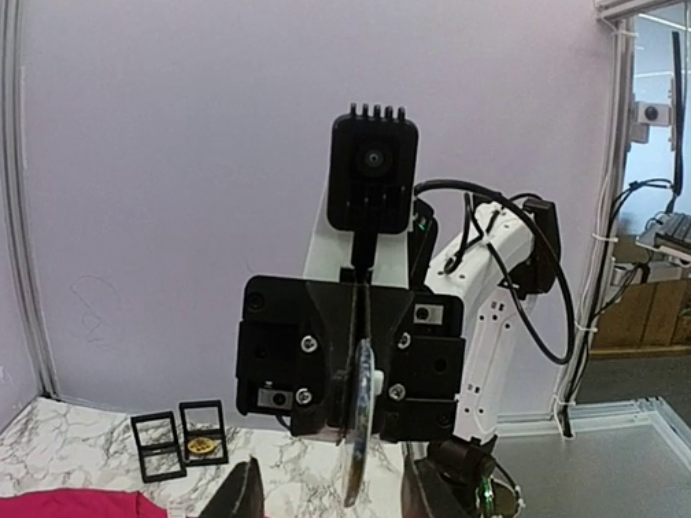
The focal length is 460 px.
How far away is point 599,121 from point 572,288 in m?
0.28

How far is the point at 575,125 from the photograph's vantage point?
25.38 inches

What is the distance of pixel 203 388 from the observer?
0.80 meters

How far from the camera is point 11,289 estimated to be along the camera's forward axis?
707 mm

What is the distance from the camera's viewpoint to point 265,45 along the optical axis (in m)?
0.63

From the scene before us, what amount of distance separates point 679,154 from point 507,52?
11.41 inches

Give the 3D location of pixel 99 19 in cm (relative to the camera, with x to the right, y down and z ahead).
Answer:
(-40.0, -38.9, 61.1)

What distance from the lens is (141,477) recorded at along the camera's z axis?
0.61 metres

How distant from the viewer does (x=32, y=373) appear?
76.0cm

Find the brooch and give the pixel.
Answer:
(357, 413)

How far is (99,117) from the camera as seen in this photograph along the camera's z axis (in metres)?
0.66

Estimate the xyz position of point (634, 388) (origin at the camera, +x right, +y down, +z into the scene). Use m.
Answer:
(1.660, 0.753, 2.245)

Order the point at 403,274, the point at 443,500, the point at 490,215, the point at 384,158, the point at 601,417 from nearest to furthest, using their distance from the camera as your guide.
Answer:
the point at 443,500 < the point at 384,158 < the point at 403,274 < the point at 490,215 < the point at 601,417

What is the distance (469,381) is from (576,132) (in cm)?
42.2

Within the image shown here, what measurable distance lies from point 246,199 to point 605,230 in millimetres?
581

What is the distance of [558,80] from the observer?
24.59 inches

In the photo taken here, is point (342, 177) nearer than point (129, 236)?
Yes

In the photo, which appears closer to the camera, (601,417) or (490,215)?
(490,215)
